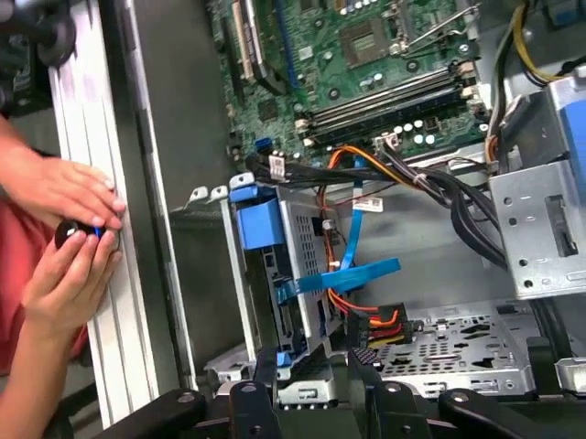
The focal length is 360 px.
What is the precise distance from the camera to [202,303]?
290mm

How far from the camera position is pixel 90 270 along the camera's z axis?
453 mm

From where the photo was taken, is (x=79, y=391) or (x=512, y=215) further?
(x=79, y=391)

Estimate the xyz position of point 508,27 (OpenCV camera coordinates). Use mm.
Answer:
(187, -170, 309)

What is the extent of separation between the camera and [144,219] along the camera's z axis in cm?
24.3

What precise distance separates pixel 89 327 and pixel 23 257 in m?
0.24

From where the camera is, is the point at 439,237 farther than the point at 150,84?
Yes

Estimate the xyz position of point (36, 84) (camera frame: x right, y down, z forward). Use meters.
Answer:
(-1.216, -0.669, 1.708)

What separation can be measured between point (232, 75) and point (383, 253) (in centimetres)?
25.0

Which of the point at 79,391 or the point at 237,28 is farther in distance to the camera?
the point at 79,391

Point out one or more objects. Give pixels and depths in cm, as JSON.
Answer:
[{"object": "disk", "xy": [276, 275], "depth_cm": 23.1}]

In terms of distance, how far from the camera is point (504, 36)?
0.29 m

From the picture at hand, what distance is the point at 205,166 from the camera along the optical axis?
33.2 centimetres

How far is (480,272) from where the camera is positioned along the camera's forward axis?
323 mm

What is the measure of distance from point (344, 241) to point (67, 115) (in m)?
0.46

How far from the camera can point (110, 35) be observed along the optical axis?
0.26 meters

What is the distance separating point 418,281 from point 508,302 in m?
0.08

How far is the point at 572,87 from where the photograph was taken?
0.540 ft
